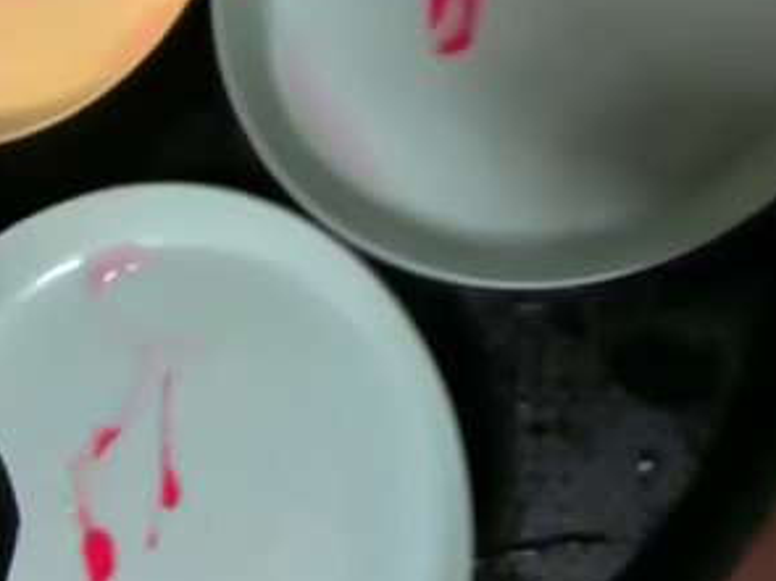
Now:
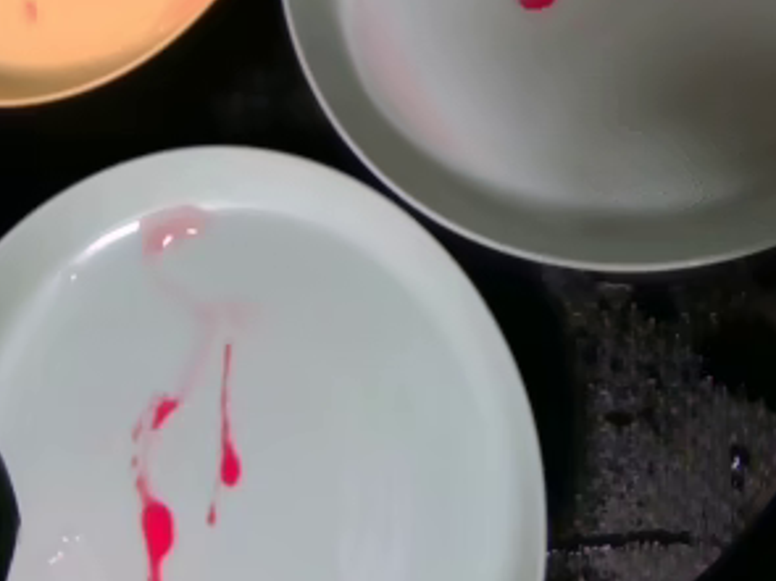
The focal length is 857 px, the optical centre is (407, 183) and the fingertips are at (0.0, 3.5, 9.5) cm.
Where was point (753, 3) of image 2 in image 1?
[647, 46]
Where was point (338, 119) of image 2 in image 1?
[272, 157]
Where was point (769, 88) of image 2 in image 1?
[663, 120]
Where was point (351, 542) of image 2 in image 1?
[288, 559]
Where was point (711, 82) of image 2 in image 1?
[611, 118]
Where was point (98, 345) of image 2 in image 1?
[40, 379]
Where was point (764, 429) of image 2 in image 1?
[669, 434]
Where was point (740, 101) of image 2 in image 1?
[637, 134]
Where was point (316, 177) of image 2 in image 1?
[252, 211]
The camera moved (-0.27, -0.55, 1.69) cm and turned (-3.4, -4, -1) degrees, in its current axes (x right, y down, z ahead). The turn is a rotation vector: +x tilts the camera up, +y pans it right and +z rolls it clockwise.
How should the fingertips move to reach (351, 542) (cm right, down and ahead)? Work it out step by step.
In image 1: (288, 559)
Lens distortion: small
Corrected for the turn = (288, 559) rotated by (3.4, 4, 1) degrees = (345, 496)
Parallax in y = 496 - 542 = -46 px
Pixels from centre = 496 - 183 = 313 px
Depth = (focal length * move down - pixels from centre * move ahead) / parallax = (857 * (-0.55) - 313 * 1.69) / (-46) = (-471.35 - 528.97) / (-46) = -1000.32 / (-46) = 21.7 cm
Right of the camera = (x - centre x) * depth / focal length = (351 - 407) * 21.7 / 857 = -1.4 cm
Down from the camera = (y - centre y) * depth / focal length = (542 - 183) * 21.7 / 857 = 9.1 cm
From the fingertips = (right, down, depth) - fingertips = (-1.4, 9.1, 21.7) - (0.0, 3.5, 9.5) = (-1.4, 5.6, 12.2) cm
Between the fingers? no
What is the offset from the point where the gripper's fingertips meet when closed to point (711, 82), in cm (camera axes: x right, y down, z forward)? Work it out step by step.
In image 1: (611, 118)
Lens distortion: small
Corrected for the turn = (611, 118) rotated by (3.4, 4, 1) degrees = (679, 69)
Parallax in x = 679 - 711 = -32 px
Pixels from centre = 679 - 407 = 272 px
Depth = (focal length * move right - pixels from centre * move ahead) / parallax = (857 * (-0.27) - 272 * 1.69) / (-32) = (-231.39 - 459.68) / (-32) = -691.07 / (-32) = 21.6 cm
Right of the camera = (x - centre x) * depth / focal length = (711 - 407) * 21.6 / 857 = 7.7 cm
Down from the camera = (y - centre y) * depth / focal length = (82 - 183) * 21.6 / 857 = -2.5 cm
From the fingertips = (right, down, depth) - fingertips = (7.7, -2.5, 21.6) - (0.0, 3.5, 9.5) = (7.7, -6.0, 12.1) cm
Between the fingers? no
